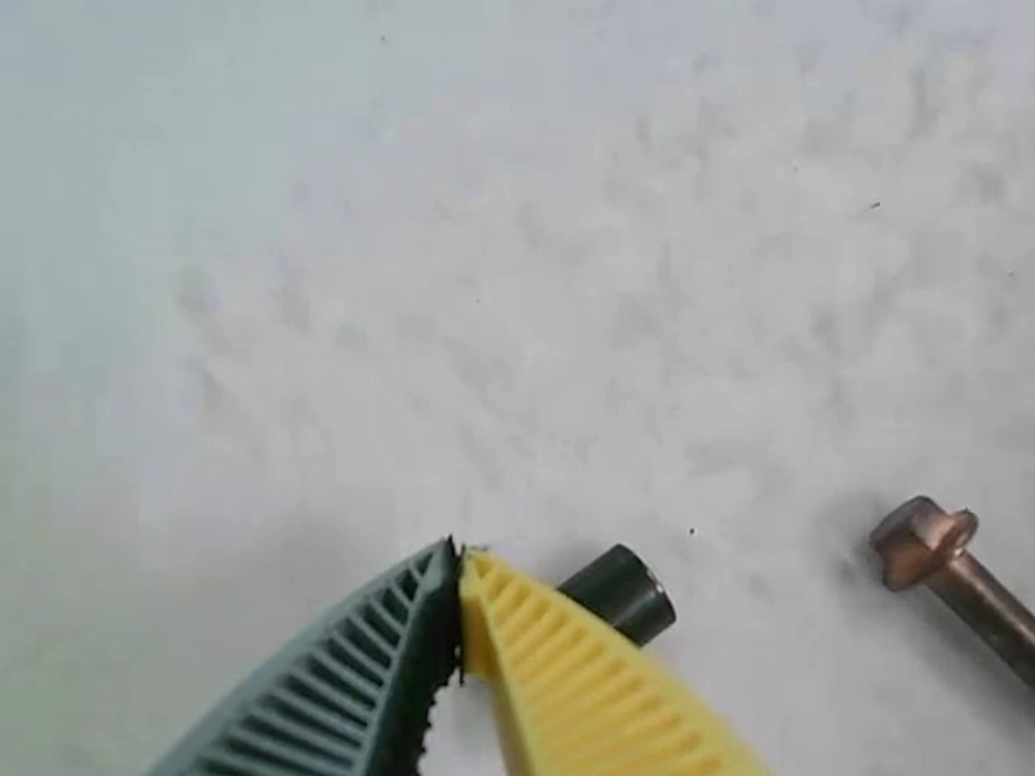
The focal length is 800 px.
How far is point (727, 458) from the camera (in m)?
0.168
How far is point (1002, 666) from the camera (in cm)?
15.1
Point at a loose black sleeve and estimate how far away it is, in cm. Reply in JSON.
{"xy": [622, 590], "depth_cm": 15.1}
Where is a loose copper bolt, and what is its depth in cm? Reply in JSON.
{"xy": [964, 573], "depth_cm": 15.0}
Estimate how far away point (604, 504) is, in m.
0.166
